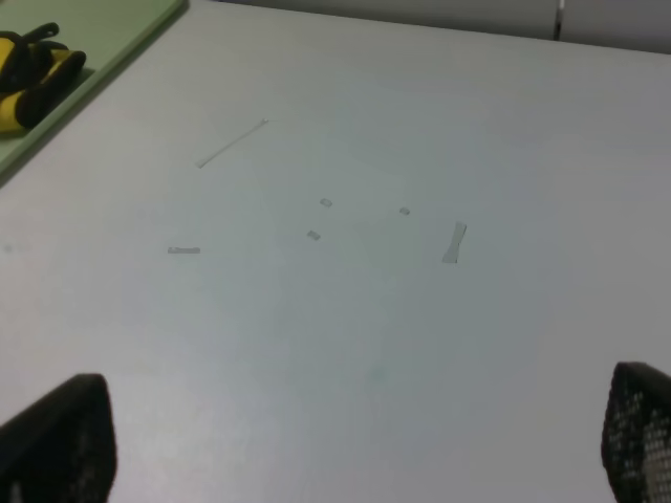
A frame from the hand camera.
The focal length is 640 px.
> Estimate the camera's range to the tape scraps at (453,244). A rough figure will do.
Maybe 471 millimeters.
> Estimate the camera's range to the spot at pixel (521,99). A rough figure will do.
Maybe 574 millimeters.
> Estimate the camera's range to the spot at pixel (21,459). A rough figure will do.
Maybe 82 millimeters.
